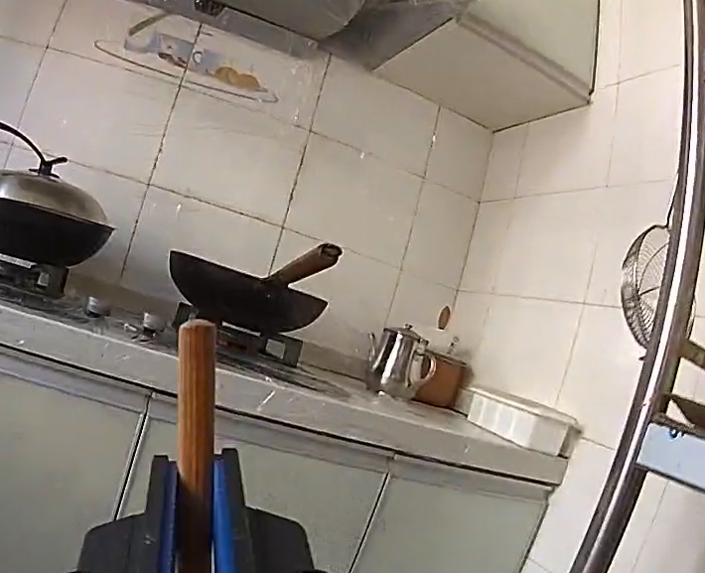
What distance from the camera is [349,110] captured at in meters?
1.499

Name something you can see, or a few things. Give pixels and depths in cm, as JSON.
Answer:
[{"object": "kitchen counter", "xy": [31, 324], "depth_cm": 71.3}]

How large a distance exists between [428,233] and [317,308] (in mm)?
556

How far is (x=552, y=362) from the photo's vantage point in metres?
1.222

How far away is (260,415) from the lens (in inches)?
33.15

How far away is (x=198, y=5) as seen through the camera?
1308mm

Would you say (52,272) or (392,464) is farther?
(52,272)

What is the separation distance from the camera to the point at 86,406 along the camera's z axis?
29.70 inches

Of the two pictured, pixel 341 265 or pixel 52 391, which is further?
pixel 341 265

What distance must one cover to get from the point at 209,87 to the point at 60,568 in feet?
3.542

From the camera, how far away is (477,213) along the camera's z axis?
5.415ft

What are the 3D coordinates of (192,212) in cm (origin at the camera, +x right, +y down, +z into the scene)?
(-36.1, -17.2, 135.1)

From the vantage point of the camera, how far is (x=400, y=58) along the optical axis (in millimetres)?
1391

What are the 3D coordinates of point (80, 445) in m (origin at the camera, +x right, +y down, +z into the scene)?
(-0.363, 0.219, 0.752)

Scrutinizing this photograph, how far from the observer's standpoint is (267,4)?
1286 millimetres

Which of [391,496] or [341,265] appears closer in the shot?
[391,496]

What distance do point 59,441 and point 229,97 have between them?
36.46 inches

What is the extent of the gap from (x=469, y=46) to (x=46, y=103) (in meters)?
0.947
